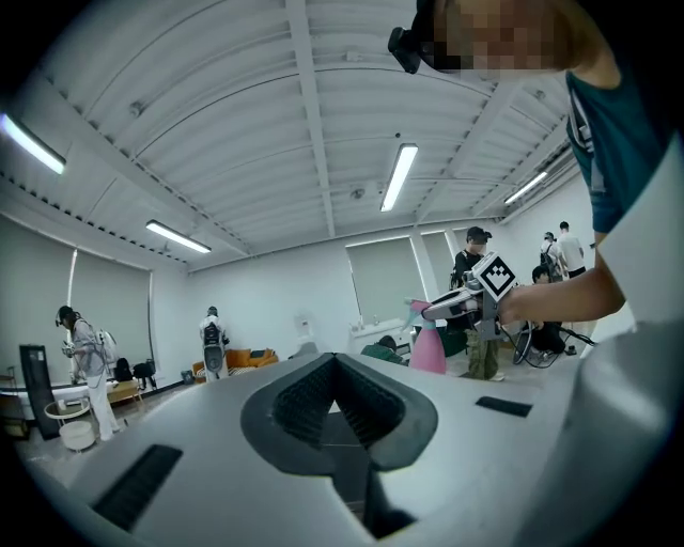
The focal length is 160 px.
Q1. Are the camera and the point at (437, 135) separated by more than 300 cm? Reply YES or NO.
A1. NO.

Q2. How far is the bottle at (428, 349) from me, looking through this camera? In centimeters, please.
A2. 31 cm from the camera.

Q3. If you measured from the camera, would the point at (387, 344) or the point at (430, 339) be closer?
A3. The point at (430, 339) sits closer.

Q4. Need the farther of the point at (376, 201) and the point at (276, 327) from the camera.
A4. That's the point at (276, 327).

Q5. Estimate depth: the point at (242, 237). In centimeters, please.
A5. Around 297 cm.

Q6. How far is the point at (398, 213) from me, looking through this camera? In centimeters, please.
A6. About 335 cm from the camera.

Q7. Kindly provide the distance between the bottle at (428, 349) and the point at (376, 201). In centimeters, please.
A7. Estimated: 293 cm.

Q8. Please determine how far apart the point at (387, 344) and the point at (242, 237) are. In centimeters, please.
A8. 336 cm

